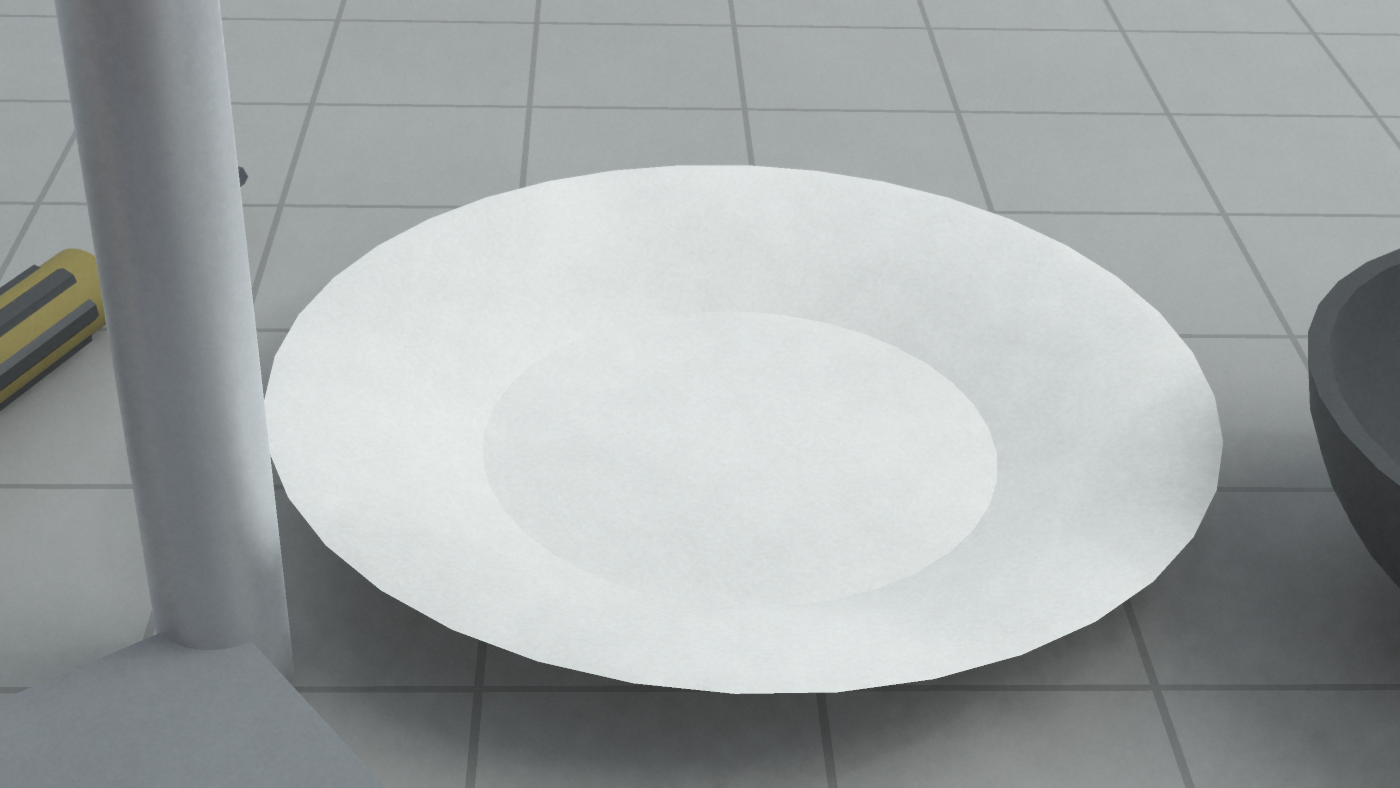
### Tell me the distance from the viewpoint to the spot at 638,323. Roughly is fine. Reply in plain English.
0.33 m.

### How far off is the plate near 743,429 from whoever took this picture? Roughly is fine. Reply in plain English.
I'd say 0.30 m.

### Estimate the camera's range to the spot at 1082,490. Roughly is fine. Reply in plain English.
Its depth is about 0.28 m.

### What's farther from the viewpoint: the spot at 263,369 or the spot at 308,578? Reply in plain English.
The spot at 263,369.

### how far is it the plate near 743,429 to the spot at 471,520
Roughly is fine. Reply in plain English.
Around 0.05 m.

